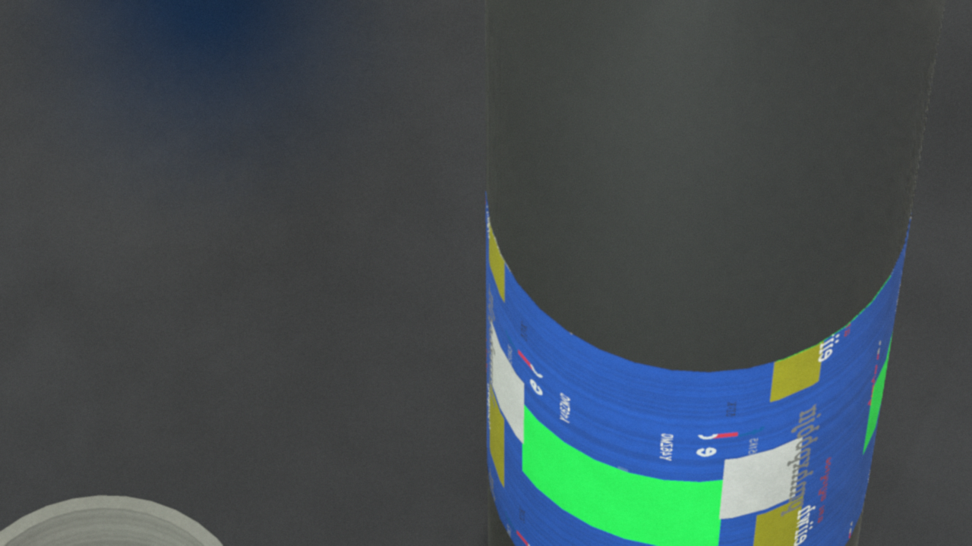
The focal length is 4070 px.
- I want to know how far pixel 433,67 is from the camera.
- ~104.5 cm
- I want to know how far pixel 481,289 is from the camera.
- ~101.0 cm
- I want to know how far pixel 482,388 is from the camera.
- ~99.5 cm
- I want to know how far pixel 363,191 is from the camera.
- ~102.5 cm
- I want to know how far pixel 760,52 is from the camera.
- ~74.1 cm
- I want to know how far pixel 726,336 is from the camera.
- ~80.6 cm
